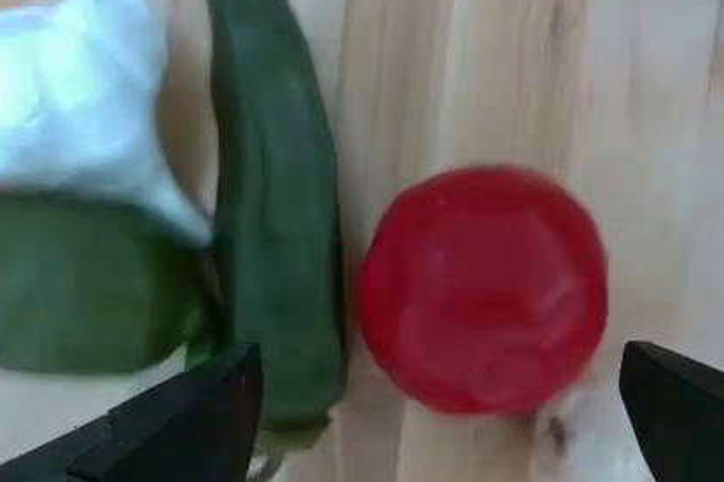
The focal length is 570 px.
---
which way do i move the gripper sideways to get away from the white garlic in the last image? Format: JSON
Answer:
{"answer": "right"}
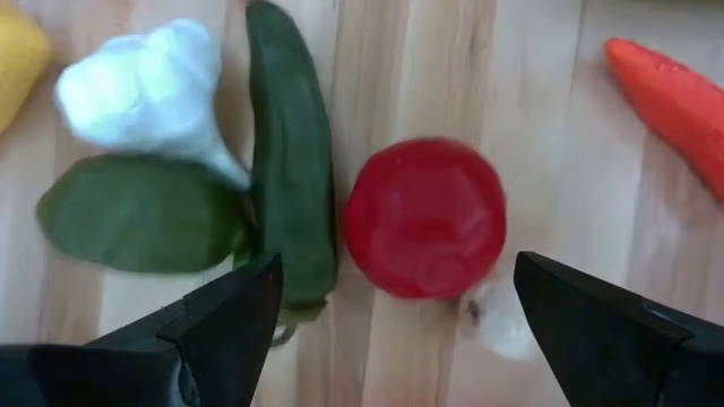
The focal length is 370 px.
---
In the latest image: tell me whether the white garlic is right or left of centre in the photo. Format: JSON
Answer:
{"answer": "left"}
